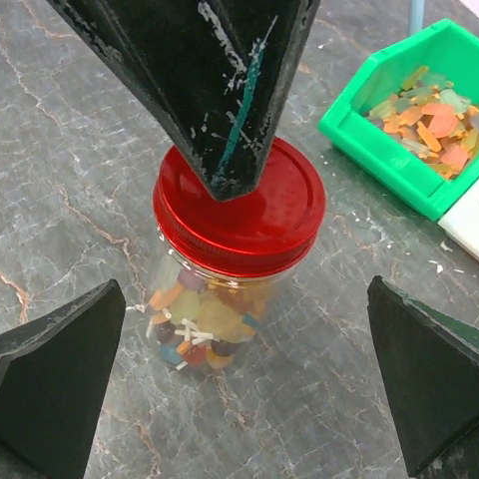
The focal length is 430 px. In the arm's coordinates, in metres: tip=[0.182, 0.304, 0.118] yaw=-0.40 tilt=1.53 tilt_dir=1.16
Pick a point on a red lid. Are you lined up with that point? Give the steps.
Red lid: pixel (246, 237)
Spot straight below the gripper: (244, 289)
Offset right in the picture ≈ -0.003 m
Offset up in the picture ≈ 0.011 m
Picture right, in the arm's axes = (cos(yaw), sin(yaw)) = (cos(-0.40), sin(-0.40)) = (0.921, -0.389)
Picture up, in the arm's axes = (-sin(yaw), cos(yaw)) = (0.389, 0.921)
Move = offset right × picture right + offset up × picture up = -0.003 × (0.921, -0.389) + 0.011 × (0.389, 0.921) = (0.002, 0.011) m
New position = tip + move = (0.182, 0.304) + (0.002, 0.011) = (0.184, 0.315) m
Length of the move = √(0.002² + 0.011²) = 0.011 m
Lined up (within 0.02 m)? 0.011 < 0.02, so yes
